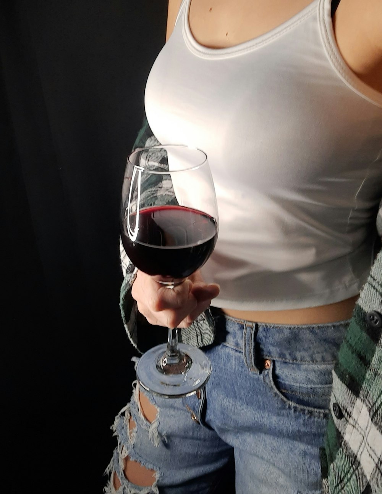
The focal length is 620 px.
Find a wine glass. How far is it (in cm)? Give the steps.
Location: (170, 247)
Endpoints: (168, 145), (174, 395)
Span in the image = √((174 - 168)² + (395 - 145)²) = 250 px
True span ≈ 21.9 cm
Distance = focal length × true span / span in the image = 620 × 21.9 / 250 = 54.3 cm
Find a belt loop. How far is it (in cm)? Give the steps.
Location: (250, 346)
Endpoints: (249, 322), (251, 371)
Span in the image = √((251 - 249)² + (371 - 322)²) = 49 px
True span ≈ 5.0 cm
Distance = focal length × true span / span in the image = 620 × 5.0 / 49 = 63.3 cm
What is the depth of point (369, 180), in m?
0.583
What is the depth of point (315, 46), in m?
0.546
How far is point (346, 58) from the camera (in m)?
0.540
